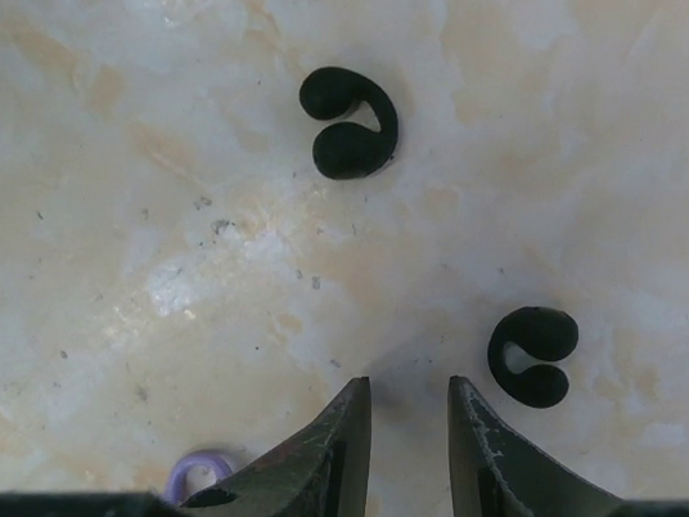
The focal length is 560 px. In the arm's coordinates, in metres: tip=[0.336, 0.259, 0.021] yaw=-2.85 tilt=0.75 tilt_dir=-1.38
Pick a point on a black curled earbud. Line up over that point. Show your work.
Black curled earbud: pixel (354, 151)
Going straight down, the gripper lands at: (408, 385)
Offset right in the image ≈ -0.013 m
Offset up in the image ≈ 0.060 m
Image right, in the arm's axes = (cos(yaw), sin(yaw)) = (cos(-2.85), sin(-2.85)) = (-0.958, -0.287)
Image up, in the arm's axes = (-sin(yaw), cos(yaw)) = (0.287, -0.958)
Move = offset right * image right + offset up * image up = -0.013 * (-0.958, -0.287) + 0.060 * (0.287, -0.958) = (0.030, -0.054) m
New position = tip + move = (0.336, 0.259) + (0.030, -0.054) = (0.366, 0.205) m
Distance to move = sqrt(0.030^2 + (-0.054)^2) = 0.062 m
Lined up before moving (within 0.02 m)? 0.062 >= 0.02, so no
